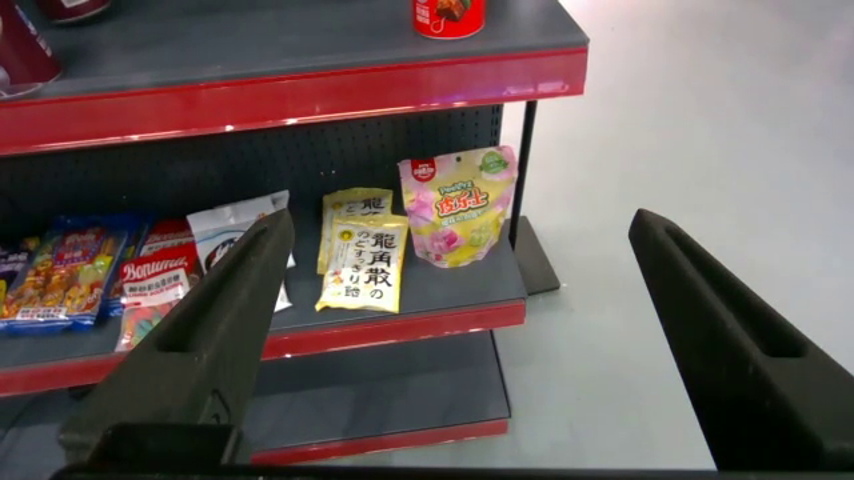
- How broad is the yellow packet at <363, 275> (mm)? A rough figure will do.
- About 119 millimetres, judging by the image.
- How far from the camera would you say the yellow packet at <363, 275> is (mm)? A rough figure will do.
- I'd estimate 715 millimetres.
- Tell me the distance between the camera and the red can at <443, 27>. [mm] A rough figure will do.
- I'd say 380 millimetres.
